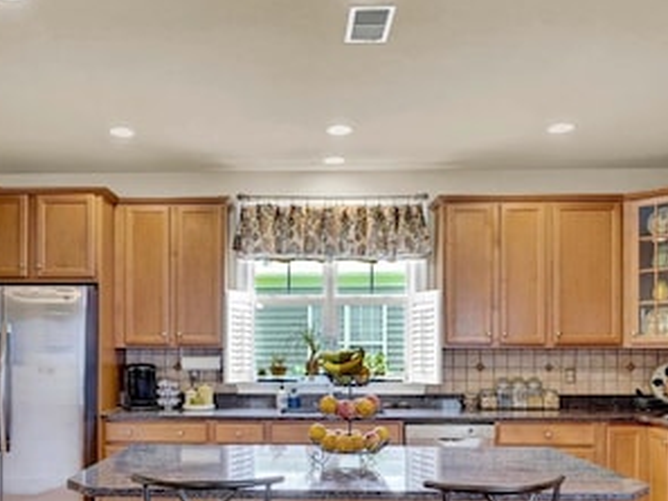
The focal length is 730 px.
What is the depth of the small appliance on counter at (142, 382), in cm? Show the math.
Edge pixels: (140, 362), (140, 408)
True span: about 34.1 cm
Span in the image = 408 - 362 = 46 px
Distance = focal length * true span / span in the image = 730 * 34.1 / 46 = 541.2 cm
